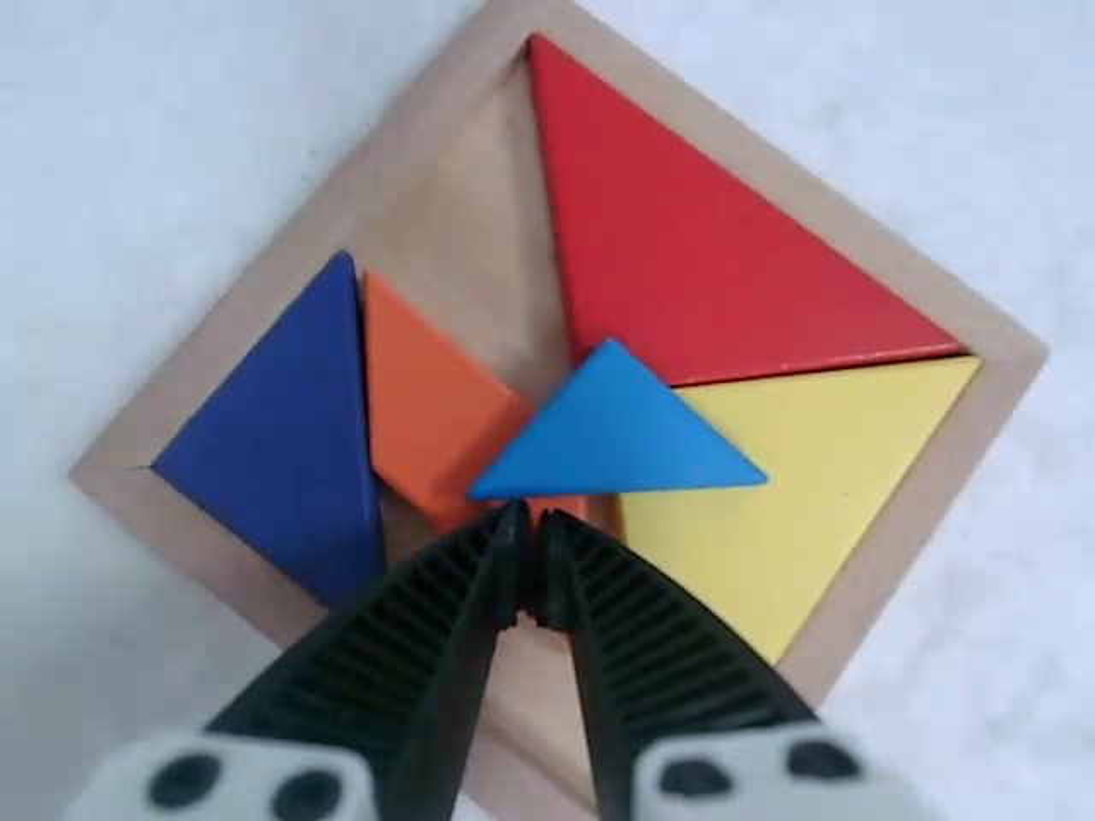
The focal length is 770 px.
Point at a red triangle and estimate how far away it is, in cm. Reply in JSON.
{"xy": [685, 238], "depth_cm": 14.0}
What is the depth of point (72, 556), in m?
0.128
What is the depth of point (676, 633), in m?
0.096
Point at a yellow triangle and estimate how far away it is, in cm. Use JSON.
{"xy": [806, 479], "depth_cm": 13.5}
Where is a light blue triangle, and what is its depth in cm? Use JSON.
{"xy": [616, 443], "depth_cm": 12.9}
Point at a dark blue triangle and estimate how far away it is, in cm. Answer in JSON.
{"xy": [281, 438], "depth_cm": 12.8}
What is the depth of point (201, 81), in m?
0.143
